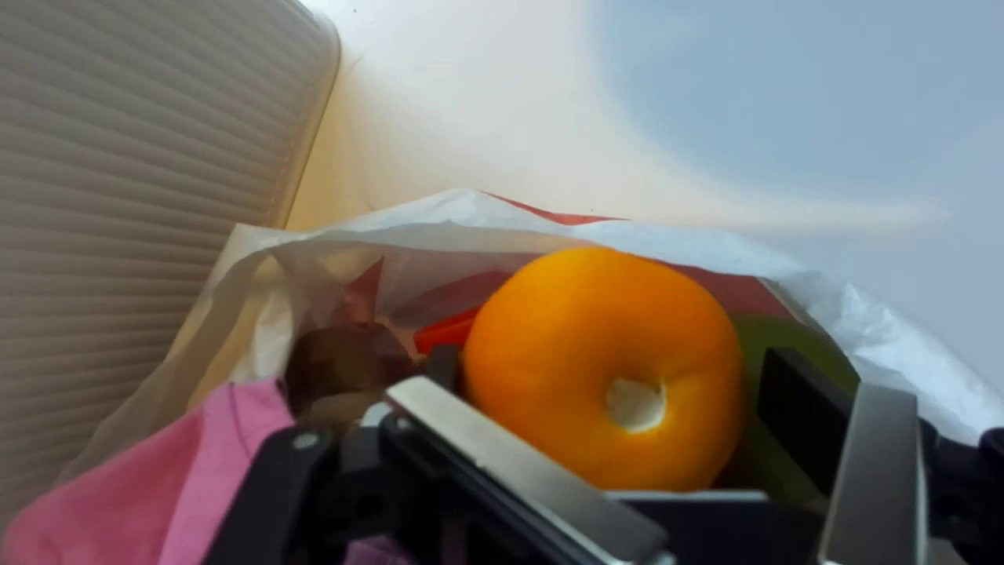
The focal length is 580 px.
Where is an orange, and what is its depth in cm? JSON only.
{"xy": [580, 337], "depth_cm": 13.4}
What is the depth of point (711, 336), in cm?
14.0
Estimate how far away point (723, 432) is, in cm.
13.9
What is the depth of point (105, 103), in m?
0.164
